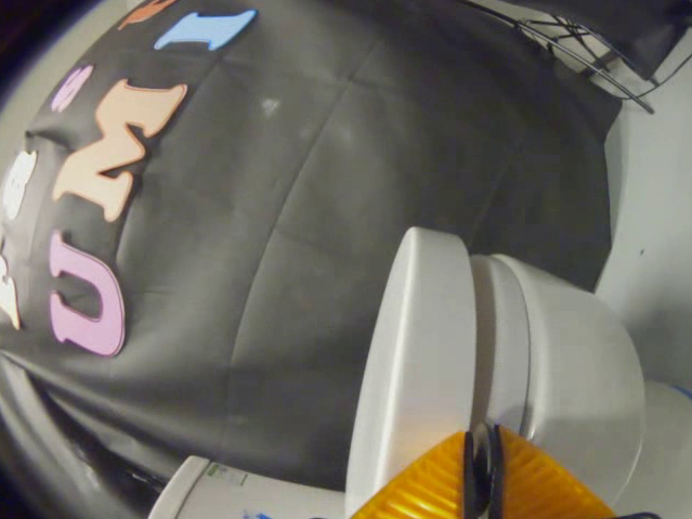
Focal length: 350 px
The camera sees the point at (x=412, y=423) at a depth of 12.6 centimetres.
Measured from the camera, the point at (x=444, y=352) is 13.9 centimetres away.
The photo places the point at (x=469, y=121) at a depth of 63.8 centimetres.
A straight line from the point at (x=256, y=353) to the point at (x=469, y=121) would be 69.1 centimetres long.
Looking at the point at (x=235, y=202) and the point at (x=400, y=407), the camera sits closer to the point at (x=400, y=407).
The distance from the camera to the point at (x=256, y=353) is 72.1 centimetres.
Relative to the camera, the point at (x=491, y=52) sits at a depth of 65.9 centimetres.
